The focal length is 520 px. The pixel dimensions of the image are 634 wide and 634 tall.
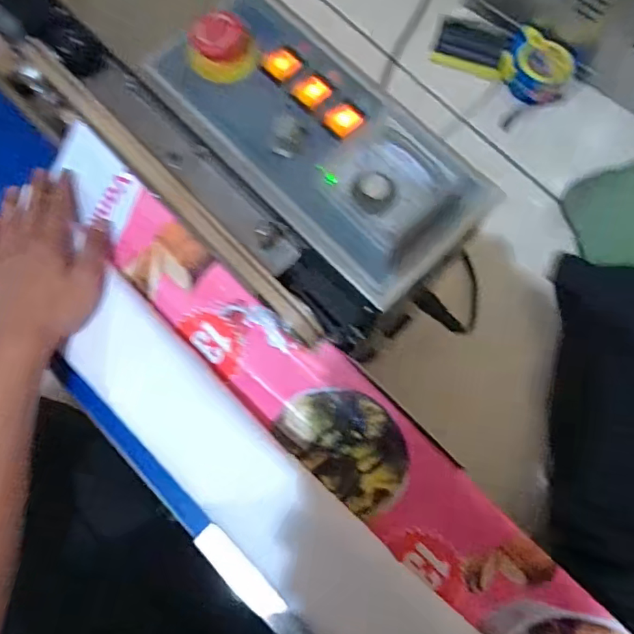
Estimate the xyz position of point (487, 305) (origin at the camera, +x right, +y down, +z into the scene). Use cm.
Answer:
(21.3, -1.5, 64.9)

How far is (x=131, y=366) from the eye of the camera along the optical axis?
43.1cm

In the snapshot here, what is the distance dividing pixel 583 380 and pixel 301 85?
16.14 inches

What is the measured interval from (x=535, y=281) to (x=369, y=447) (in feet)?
1.131

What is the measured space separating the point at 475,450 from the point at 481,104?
1.451 feet

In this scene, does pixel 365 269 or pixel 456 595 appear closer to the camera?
pixel 365 269

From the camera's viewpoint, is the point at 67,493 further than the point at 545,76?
No

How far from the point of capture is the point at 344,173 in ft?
1.201

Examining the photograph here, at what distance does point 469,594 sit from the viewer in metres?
0.401

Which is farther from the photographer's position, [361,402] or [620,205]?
[620,205]

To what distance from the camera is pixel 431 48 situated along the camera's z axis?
2.317 feet

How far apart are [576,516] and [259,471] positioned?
13.02 inches

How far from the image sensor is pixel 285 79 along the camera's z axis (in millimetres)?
389

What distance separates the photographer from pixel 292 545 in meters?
0.392

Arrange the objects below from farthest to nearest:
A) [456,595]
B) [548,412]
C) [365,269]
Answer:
[548,412] → [456,595] → [365,269]

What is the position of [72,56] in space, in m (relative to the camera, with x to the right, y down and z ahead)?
(-0.205, -0.219, 0.436)

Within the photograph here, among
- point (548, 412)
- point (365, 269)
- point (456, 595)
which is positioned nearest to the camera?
point (365, 269)

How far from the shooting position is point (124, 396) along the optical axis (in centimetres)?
42.7

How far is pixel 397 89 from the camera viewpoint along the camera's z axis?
0.690 m

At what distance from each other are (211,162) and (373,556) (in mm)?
320

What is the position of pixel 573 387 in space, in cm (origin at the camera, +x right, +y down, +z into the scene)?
(27.5, 7.5, 55.5)

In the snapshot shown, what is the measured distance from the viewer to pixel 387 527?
412mm

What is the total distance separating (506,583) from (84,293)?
0.405m
